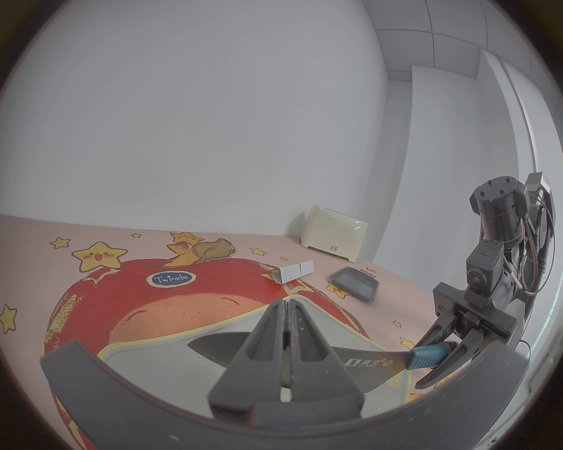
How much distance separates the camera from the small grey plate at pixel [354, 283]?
352mm
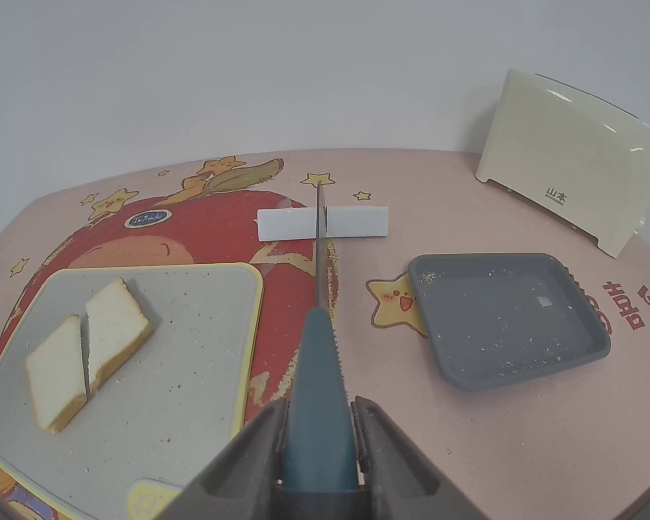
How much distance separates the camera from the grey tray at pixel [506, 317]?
164mm
